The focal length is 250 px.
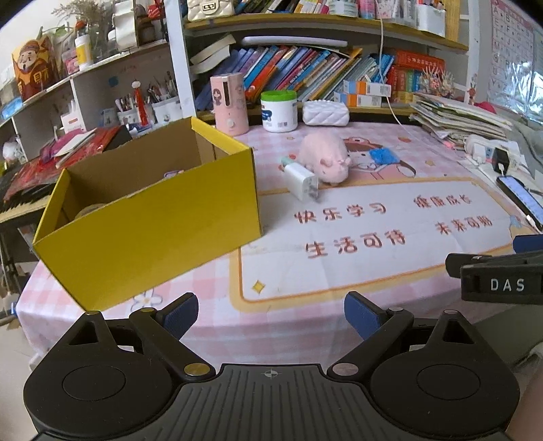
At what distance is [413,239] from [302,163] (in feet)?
0.74

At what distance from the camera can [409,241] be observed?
301 mm

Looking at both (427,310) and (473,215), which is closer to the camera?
(427,310)

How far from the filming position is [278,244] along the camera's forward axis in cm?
31.3

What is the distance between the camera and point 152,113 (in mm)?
780

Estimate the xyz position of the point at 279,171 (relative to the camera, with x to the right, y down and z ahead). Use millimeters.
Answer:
(12, -116, 455)

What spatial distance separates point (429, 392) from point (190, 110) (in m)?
0.76

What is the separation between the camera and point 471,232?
0.30 metres

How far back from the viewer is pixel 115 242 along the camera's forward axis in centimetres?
21.2

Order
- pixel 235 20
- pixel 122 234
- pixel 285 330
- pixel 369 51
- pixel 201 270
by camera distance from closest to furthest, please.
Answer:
pixel 122 234 → pixel 285 330 → pixel 201 270 → pixel 235 20 → pixel 369 51

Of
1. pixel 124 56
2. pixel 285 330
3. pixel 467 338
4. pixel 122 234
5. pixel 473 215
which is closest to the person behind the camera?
pixel 467 338

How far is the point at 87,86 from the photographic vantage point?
62.4cm

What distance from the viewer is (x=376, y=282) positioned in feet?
0.85

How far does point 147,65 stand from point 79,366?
1086 millimetres

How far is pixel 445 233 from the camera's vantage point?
0.31 m

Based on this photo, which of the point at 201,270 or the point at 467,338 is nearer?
the point at 467,338

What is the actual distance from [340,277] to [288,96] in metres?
0.49

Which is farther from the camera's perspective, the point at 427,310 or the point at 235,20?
the point at 235,20

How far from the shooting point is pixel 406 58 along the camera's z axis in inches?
24.78

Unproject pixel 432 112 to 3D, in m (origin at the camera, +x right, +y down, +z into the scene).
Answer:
(0.450, -0.341, 0.545)

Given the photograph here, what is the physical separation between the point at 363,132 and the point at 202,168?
0.54 metres

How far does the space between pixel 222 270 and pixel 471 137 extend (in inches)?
27.18

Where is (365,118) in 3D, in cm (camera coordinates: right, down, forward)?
(29.3, -36.6, 70.2)
